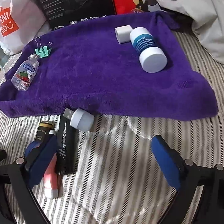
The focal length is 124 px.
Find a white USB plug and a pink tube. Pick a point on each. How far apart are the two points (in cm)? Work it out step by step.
White USB plug: pixel (81, 119), depth ≈ 13.1 cm
Pink tube: pixel (51, 182), depth ≈ 11.2 cm
Gap across the image ≈ 8.4 cm
Depth gap = 13.1 - 11.2 = 1.9 cm
Distance = sqrt(gap across the image^2 + depth gap^2) = sqrt(8.4^2 + 1.9^2) = 8.6 cm
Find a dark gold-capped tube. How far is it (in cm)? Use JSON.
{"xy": [44, 128], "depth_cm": 15.5}
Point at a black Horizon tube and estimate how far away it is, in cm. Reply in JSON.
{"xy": [66, 145], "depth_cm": 13.3}
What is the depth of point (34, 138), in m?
0.16
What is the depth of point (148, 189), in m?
0.10
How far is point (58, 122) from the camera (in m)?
0.16
